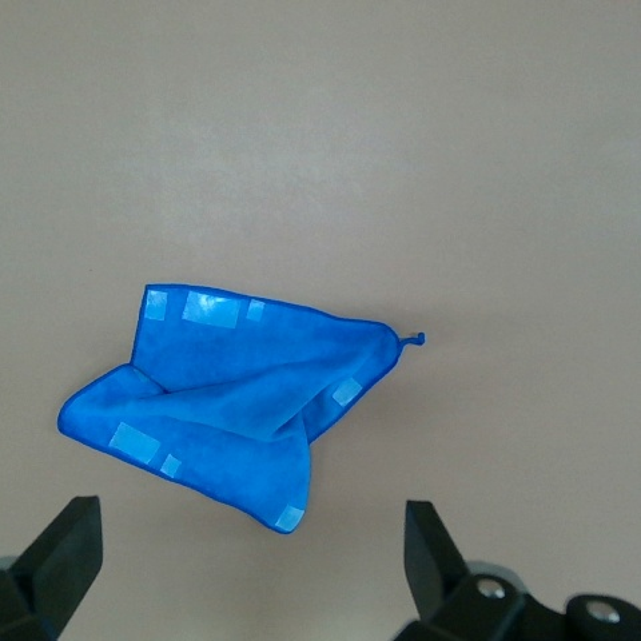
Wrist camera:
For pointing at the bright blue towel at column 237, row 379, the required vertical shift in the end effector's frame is down.
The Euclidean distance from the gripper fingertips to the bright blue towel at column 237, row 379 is 39 centimeters.
